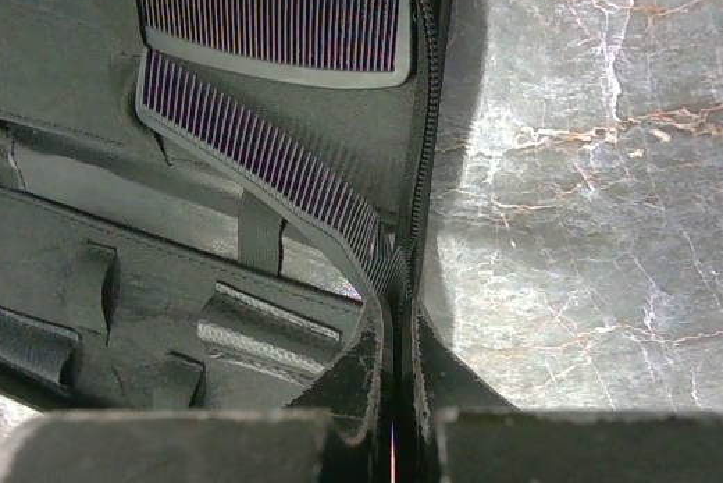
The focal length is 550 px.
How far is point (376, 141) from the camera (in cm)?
16.0
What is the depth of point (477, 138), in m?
0.155
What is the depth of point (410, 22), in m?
0.138
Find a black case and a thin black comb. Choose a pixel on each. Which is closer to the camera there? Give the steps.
Black case: pixel (131, 283), depth: about 21.4 cm
Thin black comb: pixel (181, 106), depth: about 17.8 cm
Comparison: 17.8 < 21.4
Closer: thin black comb
